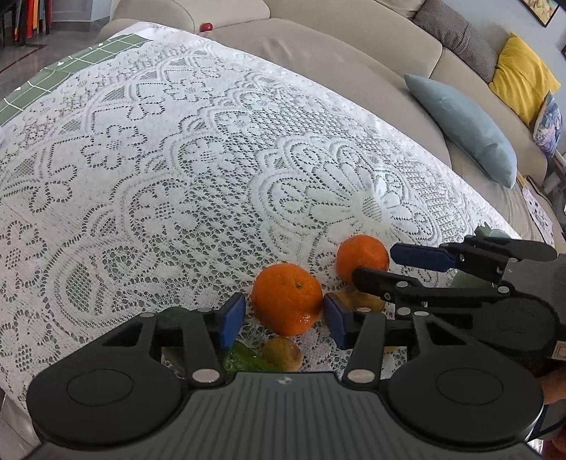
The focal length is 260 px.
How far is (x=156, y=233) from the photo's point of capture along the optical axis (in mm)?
177

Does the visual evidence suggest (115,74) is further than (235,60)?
No

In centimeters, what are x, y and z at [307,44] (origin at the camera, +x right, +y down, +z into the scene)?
(6.5, -53.0, 58.6)

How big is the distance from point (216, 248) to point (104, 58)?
385 mm

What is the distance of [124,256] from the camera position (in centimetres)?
15.8

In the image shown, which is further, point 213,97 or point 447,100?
point 447,100

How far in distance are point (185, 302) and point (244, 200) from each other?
0.102 meters

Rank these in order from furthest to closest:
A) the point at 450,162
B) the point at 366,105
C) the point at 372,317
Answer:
the point at 450,162, the point at 366,105, the point at 372,317

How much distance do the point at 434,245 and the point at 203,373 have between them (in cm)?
31.6

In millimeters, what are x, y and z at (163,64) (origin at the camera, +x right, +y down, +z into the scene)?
(-184, -261, 307)

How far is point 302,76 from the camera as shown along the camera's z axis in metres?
0.437

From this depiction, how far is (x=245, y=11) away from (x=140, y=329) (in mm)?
991

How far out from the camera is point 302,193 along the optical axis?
254 millimetres

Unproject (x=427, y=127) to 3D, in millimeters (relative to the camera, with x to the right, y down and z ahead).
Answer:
(371, -281, 570)

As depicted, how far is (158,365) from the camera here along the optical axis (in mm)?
60

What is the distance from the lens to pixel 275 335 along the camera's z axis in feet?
0.556

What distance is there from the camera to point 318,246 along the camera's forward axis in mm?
225

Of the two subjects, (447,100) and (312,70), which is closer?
(312,70)

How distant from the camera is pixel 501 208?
0.556 meters

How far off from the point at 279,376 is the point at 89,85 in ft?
1.259

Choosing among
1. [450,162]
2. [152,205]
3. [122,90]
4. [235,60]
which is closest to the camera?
[152,205]

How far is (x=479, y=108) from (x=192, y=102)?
2.777 ft

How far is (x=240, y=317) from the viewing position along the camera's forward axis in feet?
0.425
